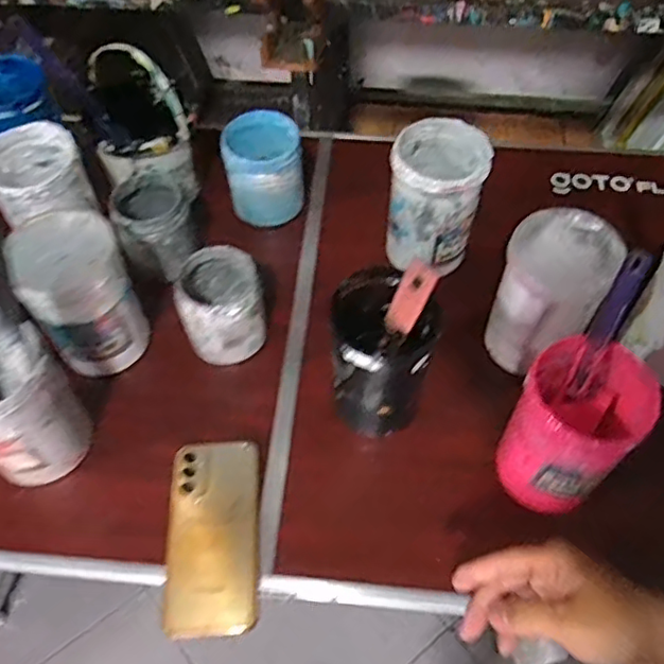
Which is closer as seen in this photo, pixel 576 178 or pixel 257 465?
pixel 257 465

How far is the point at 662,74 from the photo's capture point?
4.264ft

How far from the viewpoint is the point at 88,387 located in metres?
0.65

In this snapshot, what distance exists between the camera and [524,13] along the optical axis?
2.945 feet

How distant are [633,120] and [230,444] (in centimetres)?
131.1

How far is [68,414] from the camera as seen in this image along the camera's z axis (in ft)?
1.87

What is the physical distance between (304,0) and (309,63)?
0.09 metres

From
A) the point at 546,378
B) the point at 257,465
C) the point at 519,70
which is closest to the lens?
the point at 546,378

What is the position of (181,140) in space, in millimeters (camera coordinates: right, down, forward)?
(-166, -211, 701)

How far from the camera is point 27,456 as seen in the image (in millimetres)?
545

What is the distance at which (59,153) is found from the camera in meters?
0.67

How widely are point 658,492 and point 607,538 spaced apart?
0.09m

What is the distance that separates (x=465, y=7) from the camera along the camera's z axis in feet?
2.96

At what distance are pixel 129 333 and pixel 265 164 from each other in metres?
0.24

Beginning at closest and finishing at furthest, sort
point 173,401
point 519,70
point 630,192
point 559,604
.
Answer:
point 559,604, point 173,401, point 630,192, point 519,70

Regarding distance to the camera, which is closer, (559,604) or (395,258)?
(559,604)

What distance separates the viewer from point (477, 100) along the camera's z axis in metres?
1.72

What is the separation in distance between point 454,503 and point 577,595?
24.1 cm

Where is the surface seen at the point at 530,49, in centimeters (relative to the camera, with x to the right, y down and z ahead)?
(51.5, -73.3, 164.7)

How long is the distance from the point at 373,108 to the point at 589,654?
1.55 metres

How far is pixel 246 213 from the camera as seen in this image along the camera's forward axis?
75.5 cm

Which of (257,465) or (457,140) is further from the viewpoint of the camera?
(457,140)

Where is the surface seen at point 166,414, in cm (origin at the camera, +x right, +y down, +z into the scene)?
(-16.8, 8.3, 64.3)
